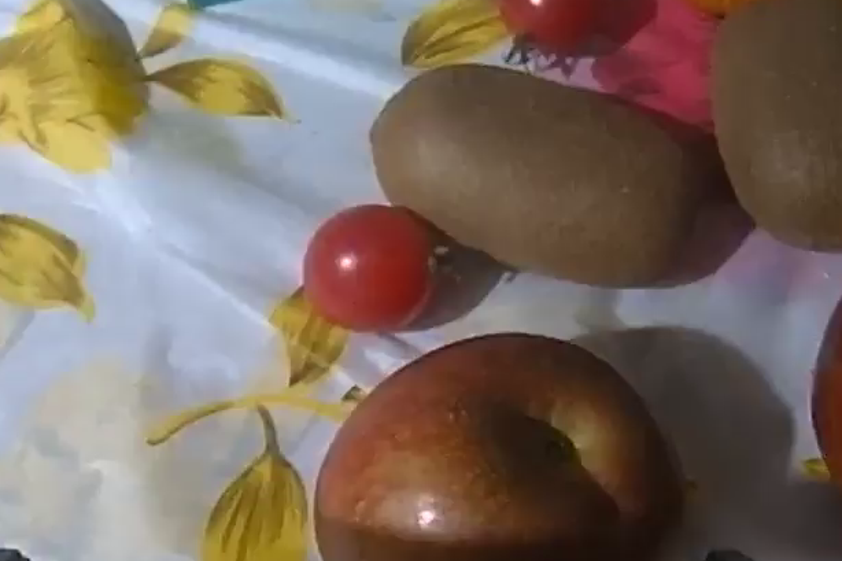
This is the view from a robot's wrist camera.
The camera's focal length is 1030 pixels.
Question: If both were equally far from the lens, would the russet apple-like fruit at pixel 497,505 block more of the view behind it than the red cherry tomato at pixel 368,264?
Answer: yes

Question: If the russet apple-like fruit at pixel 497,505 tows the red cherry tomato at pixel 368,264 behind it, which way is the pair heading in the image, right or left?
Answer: right

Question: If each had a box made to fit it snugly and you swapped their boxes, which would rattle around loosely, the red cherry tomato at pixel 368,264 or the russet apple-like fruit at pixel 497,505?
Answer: the red cherry tomato

